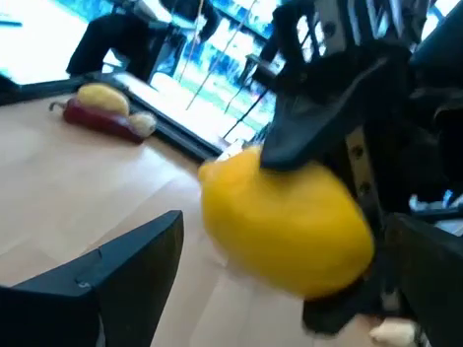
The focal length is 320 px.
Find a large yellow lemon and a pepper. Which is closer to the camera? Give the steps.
Large yellow lemon: pixel (287, 227), depth ≈ 10.3 cm
Pepper: pixel (109, 123), depth ≈ 50.5 cm
Comparison: 10.3 < 50.5
Answer: large yellow lemon
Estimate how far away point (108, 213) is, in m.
0.390
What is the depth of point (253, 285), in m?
0.419
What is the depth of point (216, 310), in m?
0.358
